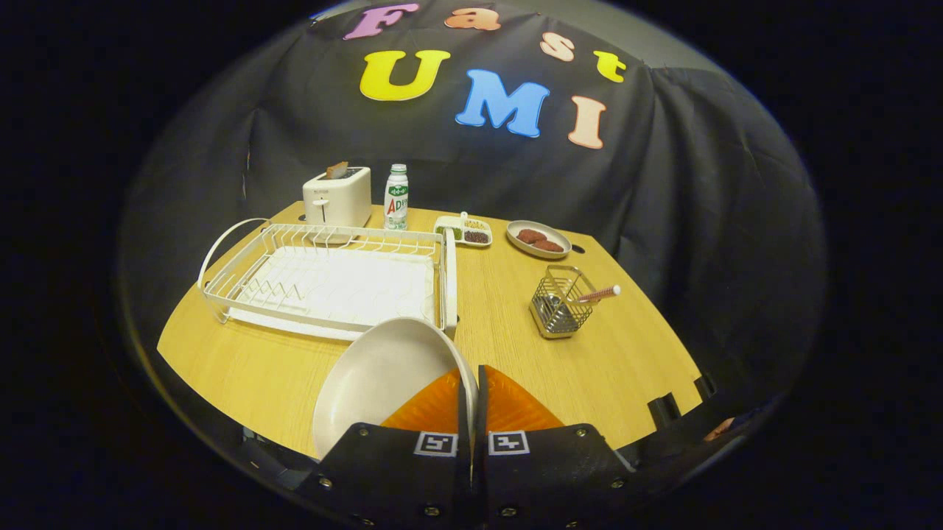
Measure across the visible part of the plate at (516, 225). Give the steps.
Real span ≈ 20.1 cm
Edges: (507, 229), (570, 250)
Span in the image = √((570 - 507)² + (250 - 229)²) = 66 px
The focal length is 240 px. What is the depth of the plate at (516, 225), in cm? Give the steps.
Distance from the camera = focal length × real span / span in the image = 240 × 20.1 / 66 = 73.1 cm
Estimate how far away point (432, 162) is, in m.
0.79
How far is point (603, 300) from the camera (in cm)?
46.4
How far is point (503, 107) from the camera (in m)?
0.69
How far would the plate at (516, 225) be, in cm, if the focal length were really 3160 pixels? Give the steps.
Distance from the camera = focal length × real span / span in the image = 3160 × 20.1 / 66 = 962.4 cm
